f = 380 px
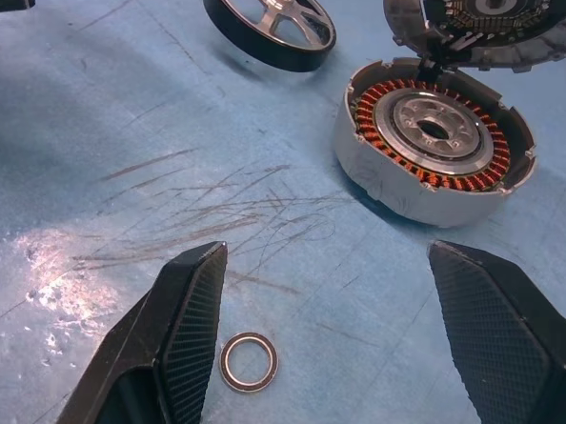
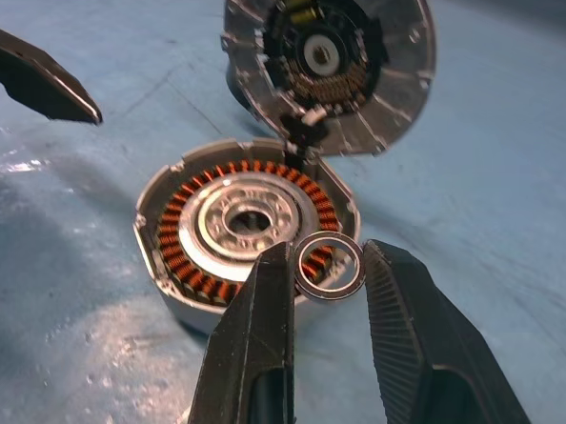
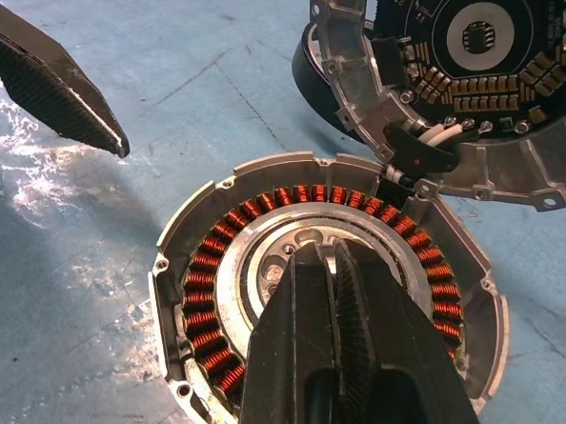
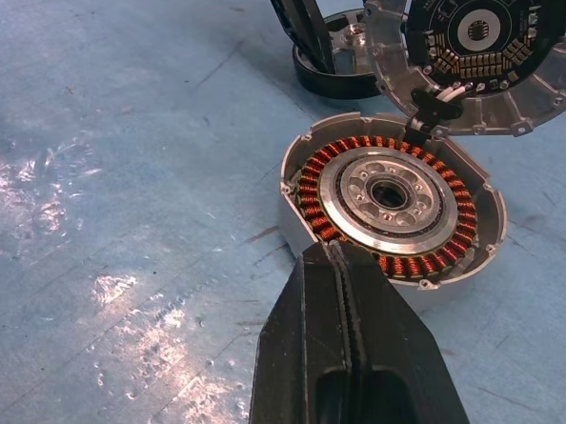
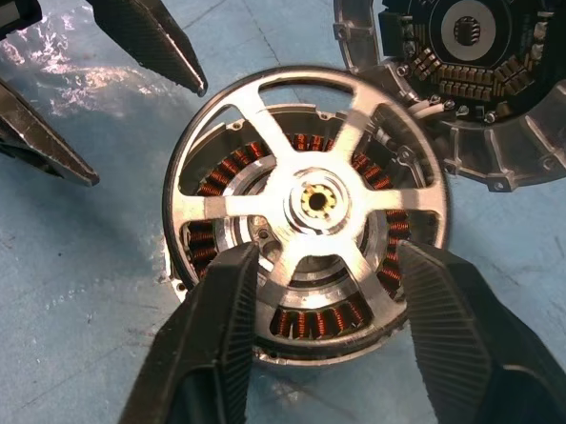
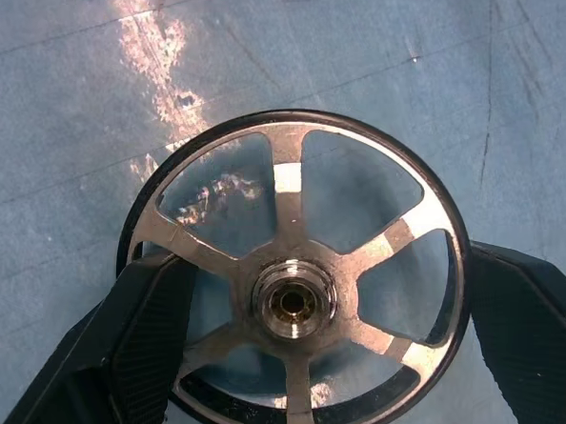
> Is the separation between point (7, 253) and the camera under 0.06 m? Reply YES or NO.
NO.
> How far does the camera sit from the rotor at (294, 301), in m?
0.084
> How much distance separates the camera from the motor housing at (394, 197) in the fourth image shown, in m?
0.154
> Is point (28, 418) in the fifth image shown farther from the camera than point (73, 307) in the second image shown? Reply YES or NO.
NO.
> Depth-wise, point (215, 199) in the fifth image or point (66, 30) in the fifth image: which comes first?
point (215, 199) in the fifth image
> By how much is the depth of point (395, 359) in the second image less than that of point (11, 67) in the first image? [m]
0.121
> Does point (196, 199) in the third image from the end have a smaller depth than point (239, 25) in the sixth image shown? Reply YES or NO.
NO.
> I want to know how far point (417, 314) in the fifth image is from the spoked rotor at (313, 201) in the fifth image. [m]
0.041
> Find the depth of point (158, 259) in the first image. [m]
0.149
